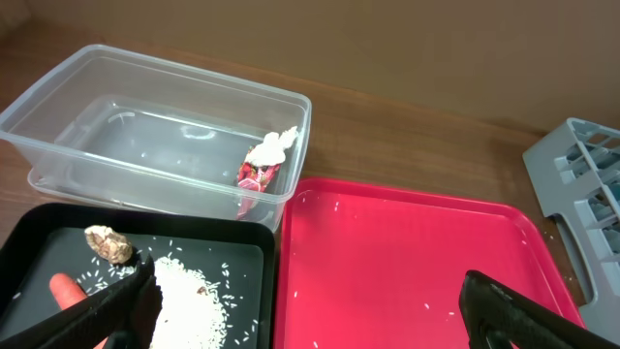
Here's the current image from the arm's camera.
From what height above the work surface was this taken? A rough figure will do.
around 380 mm
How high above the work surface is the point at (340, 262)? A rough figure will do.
around 0 mm
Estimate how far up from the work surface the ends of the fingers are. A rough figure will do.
around 286 mm
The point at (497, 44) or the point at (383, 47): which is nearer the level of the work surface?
the point at (383, 47)
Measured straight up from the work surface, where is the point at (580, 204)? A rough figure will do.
around 59 mm
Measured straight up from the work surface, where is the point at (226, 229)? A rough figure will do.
around 29 mm
